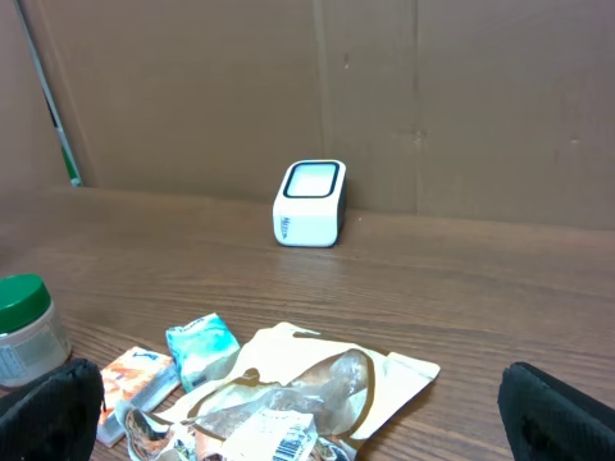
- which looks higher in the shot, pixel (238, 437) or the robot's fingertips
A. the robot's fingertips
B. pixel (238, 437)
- A
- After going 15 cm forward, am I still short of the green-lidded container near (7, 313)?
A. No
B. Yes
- B
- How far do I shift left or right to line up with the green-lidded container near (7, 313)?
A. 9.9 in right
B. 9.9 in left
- B
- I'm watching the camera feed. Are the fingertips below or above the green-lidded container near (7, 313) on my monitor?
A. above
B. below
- B
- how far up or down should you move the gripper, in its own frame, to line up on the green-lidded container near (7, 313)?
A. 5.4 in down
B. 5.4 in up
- A
